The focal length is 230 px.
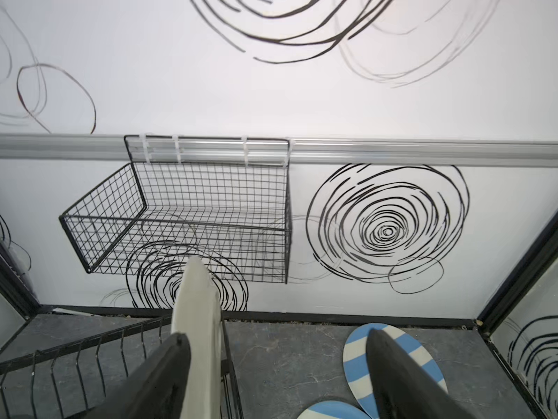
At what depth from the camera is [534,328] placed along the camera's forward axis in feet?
1.67

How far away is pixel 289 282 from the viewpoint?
0.59 metres

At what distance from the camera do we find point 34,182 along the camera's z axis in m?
0.48

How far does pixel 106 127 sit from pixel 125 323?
17.65 inches

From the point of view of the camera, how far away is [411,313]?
0.62 metres

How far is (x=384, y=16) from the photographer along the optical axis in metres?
0.31

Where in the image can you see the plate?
[197,311]

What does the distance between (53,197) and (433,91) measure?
743 mm

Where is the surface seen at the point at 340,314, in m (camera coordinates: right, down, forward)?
(0.163, 0.260, 0.626)

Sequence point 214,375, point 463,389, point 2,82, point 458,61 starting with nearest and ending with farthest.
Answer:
point 214,375, point 458,61, point 2,82, point 463,389

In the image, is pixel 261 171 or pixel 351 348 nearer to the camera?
pixel 261 171

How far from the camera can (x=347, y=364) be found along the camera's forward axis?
50.6 cm

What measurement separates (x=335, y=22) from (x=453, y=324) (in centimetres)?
69.9

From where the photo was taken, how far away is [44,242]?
560mm

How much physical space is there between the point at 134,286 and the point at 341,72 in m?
0.66

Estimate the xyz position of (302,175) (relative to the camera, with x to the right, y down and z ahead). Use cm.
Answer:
(4.5, -6.1, 44.6)

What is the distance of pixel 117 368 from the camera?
1.653 feet
